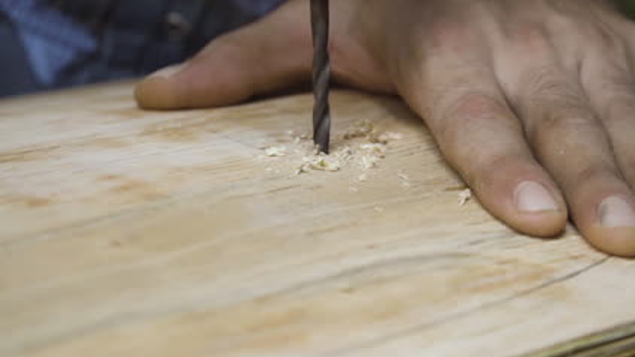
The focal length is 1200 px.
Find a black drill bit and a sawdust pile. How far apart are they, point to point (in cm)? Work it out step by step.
Black drill bit: pixel (321, 65), depth ≈ 36.9 cm
Sawdust pile: pixel (342, 151), depth ≈ 38.2 cm
Offset across the image ≈ 2.7 cm
Depth offset = 38.2 - 36.9 = 1.3 cm
Straight-line distance = √(offset across the image² + depth offset²) = √(2.7² + 1.3²) = 3.0 cm
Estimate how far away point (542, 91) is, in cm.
39.1
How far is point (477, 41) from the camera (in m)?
0.412
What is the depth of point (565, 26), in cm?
42.2
